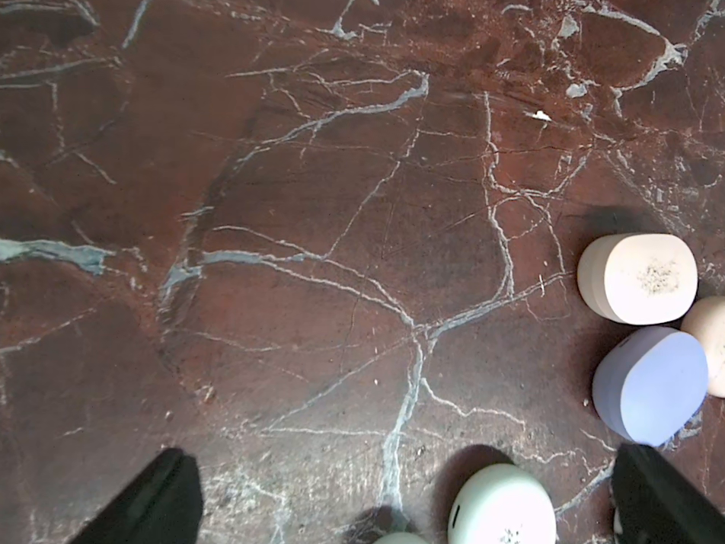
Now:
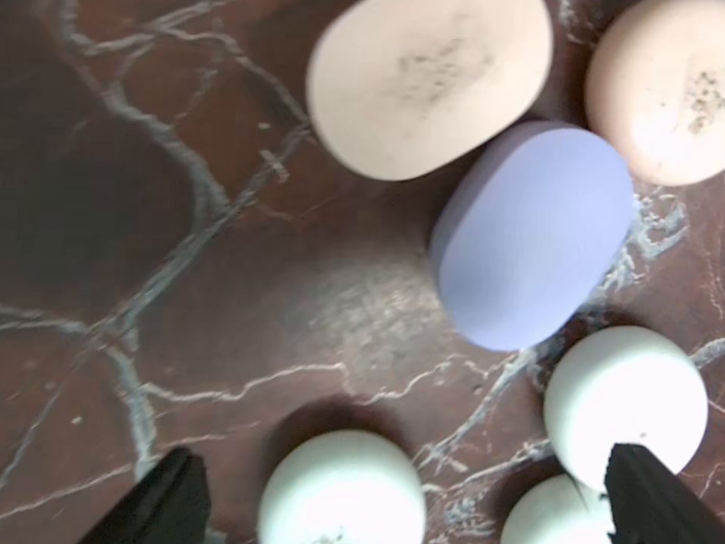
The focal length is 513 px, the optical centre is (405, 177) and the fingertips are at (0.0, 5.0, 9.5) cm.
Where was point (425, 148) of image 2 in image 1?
[643, 312]
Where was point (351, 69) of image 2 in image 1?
[628, 259]
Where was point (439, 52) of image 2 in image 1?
[662, 272]
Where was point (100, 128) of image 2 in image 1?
[478, 222]
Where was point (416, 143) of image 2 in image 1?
[641, 307]
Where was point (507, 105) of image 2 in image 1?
[676, 311]
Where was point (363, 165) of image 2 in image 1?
[613, 306]
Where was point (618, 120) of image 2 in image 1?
[704, 344]
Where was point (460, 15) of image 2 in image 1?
[673, 261]
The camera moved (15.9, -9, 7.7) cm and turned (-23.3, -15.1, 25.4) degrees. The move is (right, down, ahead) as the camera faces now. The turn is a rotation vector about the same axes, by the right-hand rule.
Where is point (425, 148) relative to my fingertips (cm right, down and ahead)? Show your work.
Same point in image 1: (643, 312)
Lens distortion: small
Corrected for the turn = (643, 312) rotated by (23.3, 15.1, -25.4) degrees = (835, -64)
Parallax in x = 835 - 425 = 410 px
Pixels from centre = 835 - 405 = 430 px
Depth = (focal length × move right - pixels from centre × move ahead) / parallax = (513 × 15.9 - 430 × 7.7) / 410 = (8156.7 - 3311) / 410 = 4845.7 / 410 = 11.8 cm
Right of the camera = (x - centre x) × depth / focal length = (425 - 405) × 11.8 / 513 = 0.5 cm
Down from the camera = (y - centre y) × depth / focal length = (148 - 177) × 11.8 / 513 = -0.7 cm
Offset = (right, down, depth) - fingertips = (0.5, -0.7, 11.8) - (0.0, 5.0, 9.5) = (0.5, -5.7, 2.3) cm
Between the fingers? no
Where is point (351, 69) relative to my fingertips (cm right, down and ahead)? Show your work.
Same point in image 1: (628, 259)
Lens distortion: small
Corrected for the turn = (628, 259) rotated by (23.3, 15.1, -25.4) degrees = (800, -120)
Parallax in x = 800 - 351 = 449 px
Pixels from centre = 800 - 405 = 395 px
Depth = (focal length × move right - pixels from centre × move ahead) / parallax = (513 × 15.9 - 395 × 7.7) / 449 = (8156.7 - 3041.5) / 449 = 5115.2 / 449 = 11.4 cm
Right of the camera ≈ -1.2 cm
Down from the camera ≈ -2.2 cm
Offset = (right, down, depth) - fingertips = (-1.2, -2.2, 11.4) - (0.0, 5.0, 9.5) = (-1.2, -7.2, 1.9) cm
Between the fingers? no
